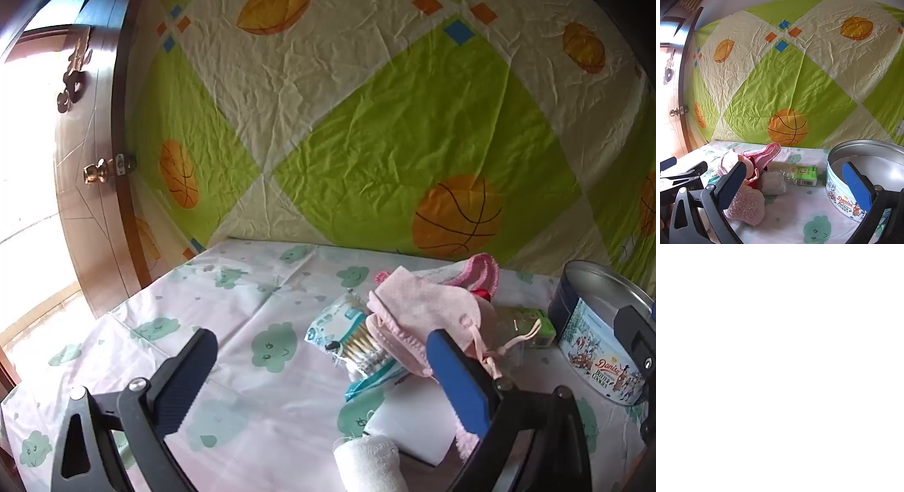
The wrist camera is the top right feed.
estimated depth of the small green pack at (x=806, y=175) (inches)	9.2
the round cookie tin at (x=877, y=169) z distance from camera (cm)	22.0
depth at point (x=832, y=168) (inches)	10.2
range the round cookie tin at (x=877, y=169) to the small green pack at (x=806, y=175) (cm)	21.4
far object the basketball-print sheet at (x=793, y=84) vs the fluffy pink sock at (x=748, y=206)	basketball-print sheet
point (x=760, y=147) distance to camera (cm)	46.6
